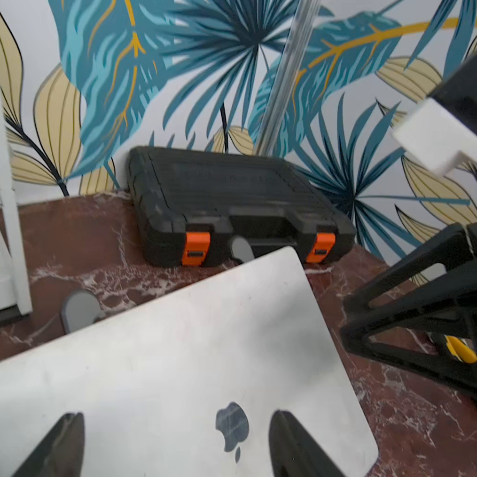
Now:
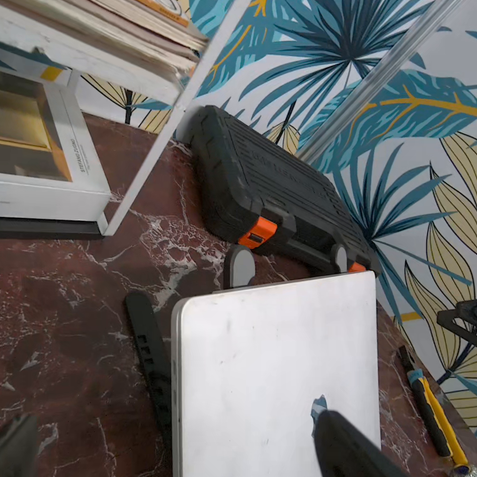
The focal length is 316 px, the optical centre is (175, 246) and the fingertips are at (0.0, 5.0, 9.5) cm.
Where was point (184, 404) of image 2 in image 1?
out of view
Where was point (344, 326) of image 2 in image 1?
[249, 319]
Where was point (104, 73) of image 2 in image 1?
out of view
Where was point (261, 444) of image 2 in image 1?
out of view
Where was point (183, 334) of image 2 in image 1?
out of view
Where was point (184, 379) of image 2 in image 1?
out of view
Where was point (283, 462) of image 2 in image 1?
out of view
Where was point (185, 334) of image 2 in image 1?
out of view
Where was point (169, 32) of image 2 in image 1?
out of view
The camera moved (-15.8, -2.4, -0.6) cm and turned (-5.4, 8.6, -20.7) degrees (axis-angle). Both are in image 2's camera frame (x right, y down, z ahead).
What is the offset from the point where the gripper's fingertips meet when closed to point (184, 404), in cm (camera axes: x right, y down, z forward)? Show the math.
In image 1: out of view, so can't triangulate
Depth by eye ≈ 16.6 cm
Right of the camera ≈ 0.5 cm
Down from the camera ≈ 7.8 cm
From the fingertips = (right, down, depth) - fingertips = (0.5, 7.8, 16.6) - (0.0, 5.0, 9.5) = (0.5, 2.8, 7.1) cm
Between the fingers? no
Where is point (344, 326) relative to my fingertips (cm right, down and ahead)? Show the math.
In image 1: (249, 319)
Lens distortion: small
Corrected for the turn = (249, 319) rotated by (5.4, -8.6, 20.7) degrees = (176, 300)
Parallax in x = 176 - 344 = -168 px
Pixels from centre = 176 - 175 = 1 px
Depth = (focal length · move right - pixels from centre · move ahead) / parallax = (316 · (-15.8) - 1 · (-0.6)) / (-168) = (-4992.8 - (-0.6)) / (-168) = -4992.2 / (-168) = 29.7 cm
Right of the camera ≈ 15.9 cm
Down from the camera ≈ 7.1 cm
From the fingertips = (right, down, depth) - fingertips = (15.9, 7.1, 29.7) - (0.0, 5.0, 9.5) = (15.9, 2.1, 20.2) cm
Between the fingers? no
